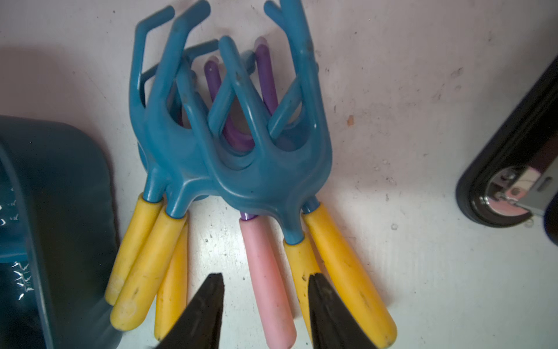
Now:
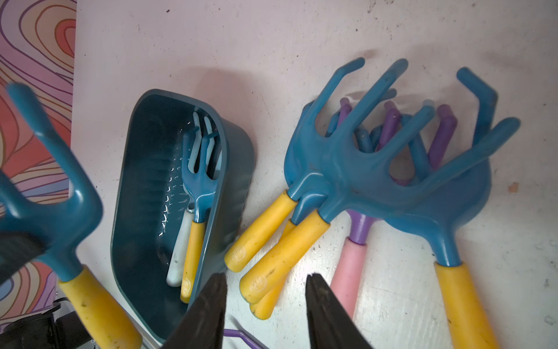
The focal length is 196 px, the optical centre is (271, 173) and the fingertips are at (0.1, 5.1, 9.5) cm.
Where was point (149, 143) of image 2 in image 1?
out of view
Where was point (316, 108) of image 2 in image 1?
[133, 83]
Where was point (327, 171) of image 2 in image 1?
[162, 161]
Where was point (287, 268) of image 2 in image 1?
[154, 280]
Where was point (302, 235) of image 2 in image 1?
[156, 242]
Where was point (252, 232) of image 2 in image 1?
[122, 255]
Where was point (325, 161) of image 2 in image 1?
[155, 151]
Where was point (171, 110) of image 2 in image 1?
out of view
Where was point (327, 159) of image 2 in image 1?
[155, 148]
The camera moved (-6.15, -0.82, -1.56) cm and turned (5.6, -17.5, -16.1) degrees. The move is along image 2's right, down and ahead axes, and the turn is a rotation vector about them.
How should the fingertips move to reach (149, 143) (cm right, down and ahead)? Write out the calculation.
Match in image 1: out of view, so can't triangulate
Depth by eye ≈ 26.8 cm
Right of the camera ≈ -16.7 cm
Down from the camera ≈ -3.9 cm
From the fingertips = (right, down, depth) - fingertips = (-16.7, -3.9, 26.8) - (0.1, 5.1, 9.5) = (-16.8, -9.0, 17.3) cm
If I closed now, would that point be between the fingertips? no
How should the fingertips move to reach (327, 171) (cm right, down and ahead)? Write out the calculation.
Match in image 1: (162, 161)
Lens distortion: small
Corrected for the turn = (162, 161) rotated by (-5.6, 17.5, 16.1) degrees = (235, 162)
Disparity in x = 235 - 327 = -92 px
Pixels from centre = 235 - 271 = -36 px
Depth = (focal length × move right - pixels from centre × move ahead) / disparity = (196 × (-6.15) - (-36) × (-1.56)) / (-92) = (-1205.4 - 56.16) / (-92) = -1261.56 / (-92) = 13.7 cm
Right of the camera = (x - centre x) × depth / focal length = (327 - 271) × 13.7 / 196 = 3.9 cm
Down from the camera = (y - centre y) × depth / focal length = (171 - 173) × 13.7 / 196 = -0.1 cm
From the fingertips = (right, down, depth) - fingertips = (3.9, -0.1, 13.7) - (0.1, 5.1, 9.5) = (3.8, -5.2, 4.2) cm
If I closed now, would that point be between the fingertips? no
